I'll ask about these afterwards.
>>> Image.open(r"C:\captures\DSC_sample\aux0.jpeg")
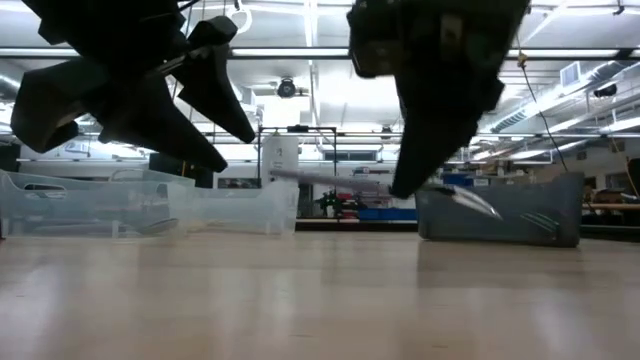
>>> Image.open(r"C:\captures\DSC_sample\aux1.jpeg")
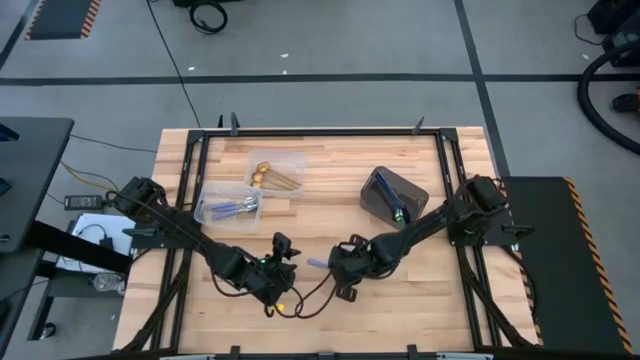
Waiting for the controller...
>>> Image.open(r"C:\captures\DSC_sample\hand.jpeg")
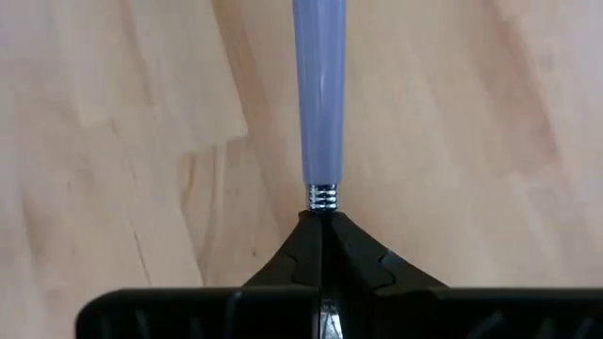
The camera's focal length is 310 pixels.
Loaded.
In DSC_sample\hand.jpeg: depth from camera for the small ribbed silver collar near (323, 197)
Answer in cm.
10.6 cm
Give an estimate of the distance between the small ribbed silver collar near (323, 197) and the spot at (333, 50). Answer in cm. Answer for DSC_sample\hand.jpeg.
5.0 cm
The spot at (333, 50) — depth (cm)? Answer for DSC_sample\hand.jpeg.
10.4 cm
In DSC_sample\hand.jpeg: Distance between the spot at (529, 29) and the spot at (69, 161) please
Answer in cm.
25.3 cm
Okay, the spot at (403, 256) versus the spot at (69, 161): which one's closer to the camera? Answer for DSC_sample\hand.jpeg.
The spot at (403, 256)
